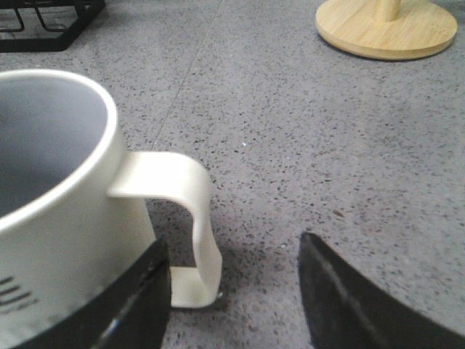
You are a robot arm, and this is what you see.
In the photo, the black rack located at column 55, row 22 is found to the left of the gripper.
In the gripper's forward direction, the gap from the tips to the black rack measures 33 centimeters.
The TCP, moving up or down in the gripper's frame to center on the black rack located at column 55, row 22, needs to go 8 centimeters up.
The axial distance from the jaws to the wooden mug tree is 25 centimeters.
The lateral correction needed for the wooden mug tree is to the right.
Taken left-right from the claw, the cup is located 4 centimeters to the left.
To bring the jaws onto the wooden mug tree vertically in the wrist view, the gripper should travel 7 centimeters up.
